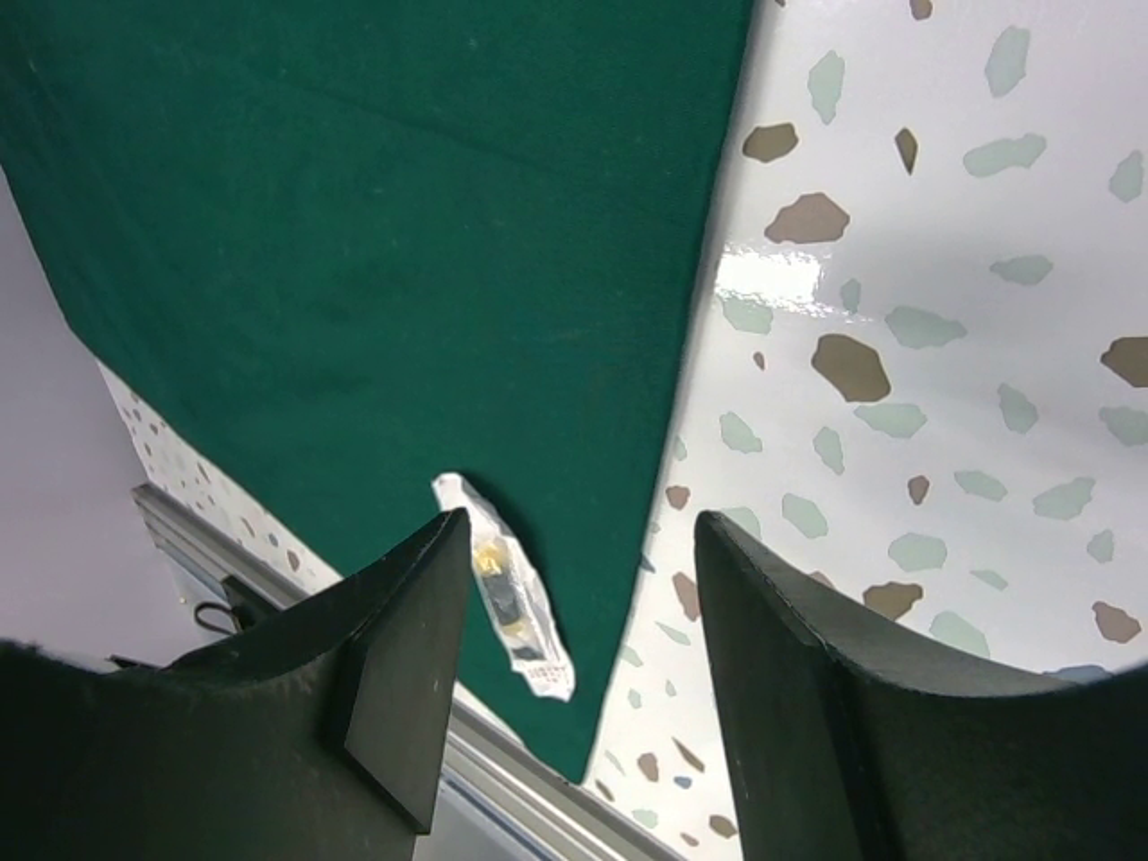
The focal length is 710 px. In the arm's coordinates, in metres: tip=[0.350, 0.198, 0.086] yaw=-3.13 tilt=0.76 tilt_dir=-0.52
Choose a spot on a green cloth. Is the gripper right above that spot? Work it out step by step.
Green cloth: pixel (381, 241)
Where the gripper would land: (755, 401)
Gap right in the image ≈ -0.160 m
Gap up in the image ≈ 0.022 m
Image right, in the arm's axes = (cos(yaw), sin(yaw)) = (cos(-3.13), sin(-3.13)) = (-1.000, -0.012)
Image up, in the arm's axes = (-sin(yaw), cos(yaw)) = (0.012, -1.000)
Move = gap right × image right + gap up × image up = -0.160 × (-1.000, -0.012) + 0.022 × (0.012, -1.000) = (0.160, -0.020) m
Goal = tip + move = (0.350, 0.198) + (0.160, -0.020) = (0.510, 0.178) m
Distance to move = √(0.160² + (-0.020)²) = 0.161 m
Lined up (within 0.02 m)? 0.161 ≥ 0.02, so no
